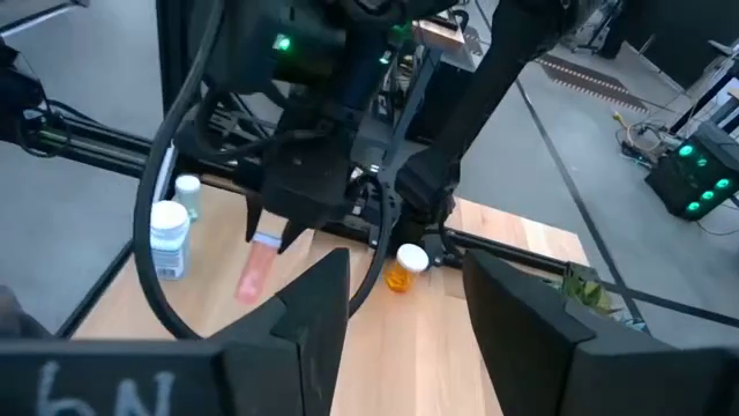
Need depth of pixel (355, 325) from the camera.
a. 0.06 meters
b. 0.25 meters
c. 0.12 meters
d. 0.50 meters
d.
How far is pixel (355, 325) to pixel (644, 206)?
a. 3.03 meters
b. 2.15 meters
a.
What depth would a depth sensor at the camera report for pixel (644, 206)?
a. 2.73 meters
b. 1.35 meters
a.
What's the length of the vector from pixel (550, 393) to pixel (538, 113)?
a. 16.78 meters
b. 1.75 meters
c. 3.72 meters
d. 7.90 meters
c.
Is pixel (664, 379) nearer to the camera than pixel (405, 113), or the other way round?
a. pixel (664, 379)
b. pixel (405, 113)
a.
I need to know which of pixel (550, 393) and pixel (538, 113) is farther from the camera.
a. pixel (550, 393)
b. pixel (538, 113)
b.
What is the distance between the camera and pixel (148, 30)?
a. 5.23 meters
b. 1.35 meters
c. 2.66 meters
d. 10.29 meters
c.
